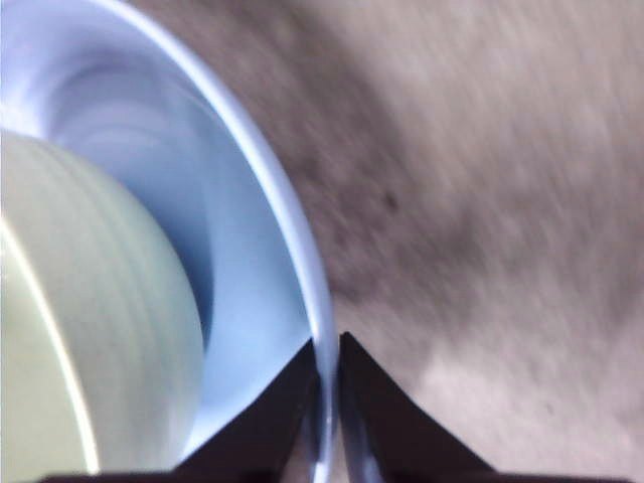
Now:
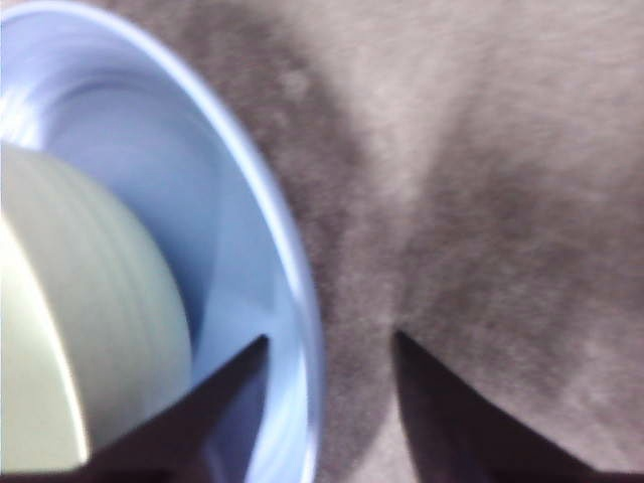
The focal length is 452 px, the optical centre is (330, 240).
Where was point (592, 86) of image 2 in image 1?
out of view
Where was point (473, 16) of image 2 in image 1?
out of view
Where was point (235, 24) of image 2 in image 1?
out of view
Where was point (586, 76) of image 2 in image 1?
out of view
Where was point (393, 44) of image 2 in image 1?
out of view
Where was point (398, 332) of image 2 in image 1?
on the gripper
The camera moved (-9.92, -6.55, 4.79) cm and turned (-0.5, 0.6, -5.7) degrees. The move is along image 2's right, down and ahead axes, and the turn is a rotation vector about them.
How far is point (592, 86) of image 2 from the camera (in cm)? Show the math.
Match in image 1: out of view, so can't triangulate
Estimated depth ≈ 9.0 cm
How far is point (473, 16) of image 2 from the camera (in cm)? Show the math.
Match in image 1: out of view, so can't triangulate
Estimated depth ≈ 9.8 cm
